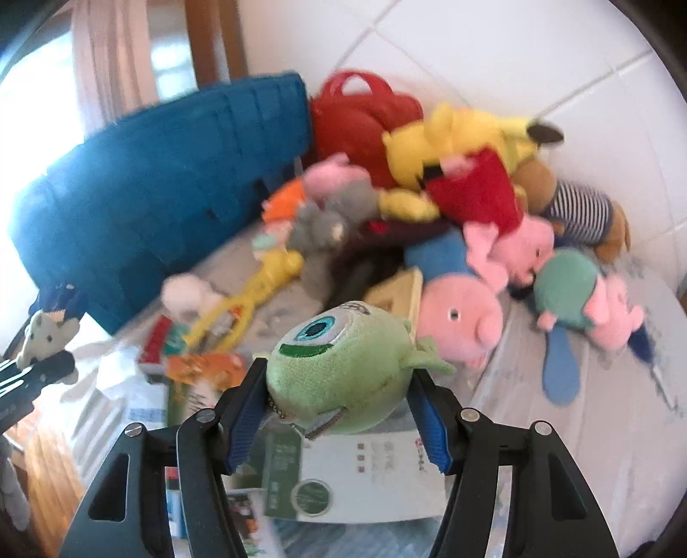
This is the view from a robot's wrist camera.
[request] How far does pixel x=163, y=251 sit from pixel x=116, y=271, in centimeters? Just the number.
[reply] 8.0
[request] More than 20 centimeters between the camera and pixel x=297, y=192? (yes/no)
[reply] Yes.
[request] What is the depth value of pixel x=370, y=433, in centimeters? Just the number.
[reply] 18.6
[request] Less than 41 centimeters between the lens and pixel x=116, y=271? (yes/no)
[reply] Yes.
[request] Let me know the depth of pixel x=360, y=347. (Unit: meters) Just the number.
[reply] 0.093
